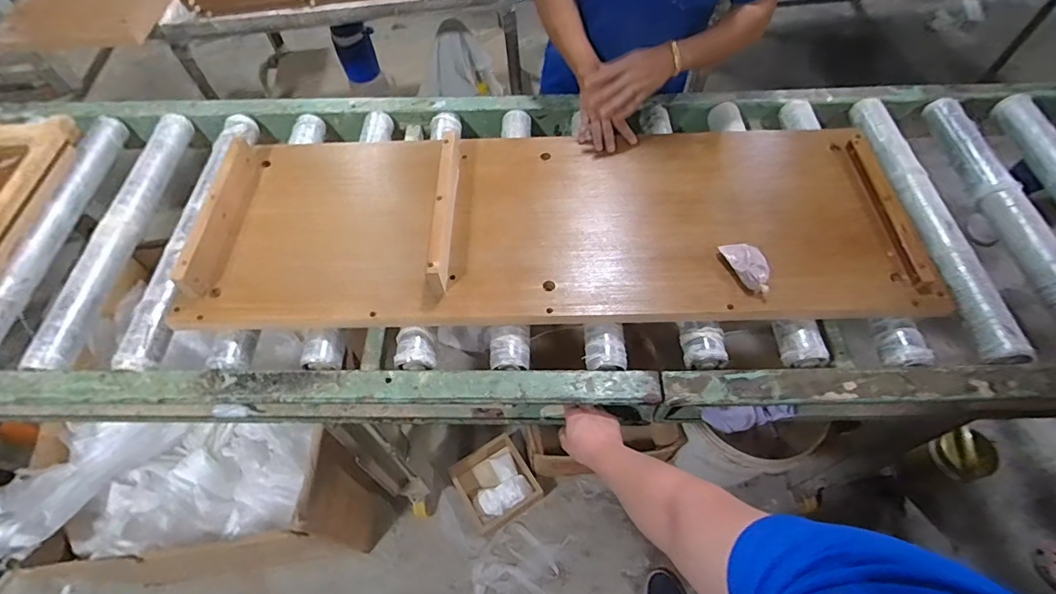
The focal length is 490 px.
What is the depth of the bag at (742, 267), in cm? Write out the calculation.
Opposite edges: (729, 244), (765, 293)
Physical size: about 9.4 cm
Size in the image = sqrt((765 - 729)^2 + (293 - 244)^2) = 61 px
Distance = focal length * physical size / size in the image = 490 * 9.4 / 61 = 75.5 cm
